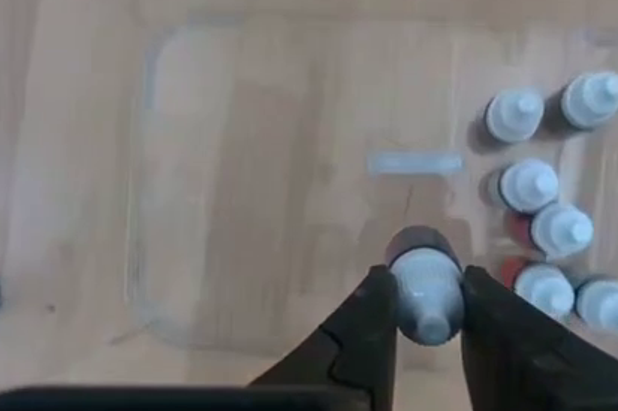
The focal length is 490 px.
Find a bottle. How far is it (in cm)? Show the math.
Location: (596, 93)
Opposite edges: (568, 122), (617, 73)
Apparent size = sqrt((617 - 568)^2 + (122 - 73)^2) = 69 px
Physical size ≈ 2.2 cm
Distance = focal length * physical size / apparent size = 490 * 2.2 / 69 = 15.6 cm
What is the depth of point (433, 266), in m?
0.103
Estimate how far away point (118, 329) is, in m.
0.206
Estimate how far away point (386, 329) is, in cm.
8.1
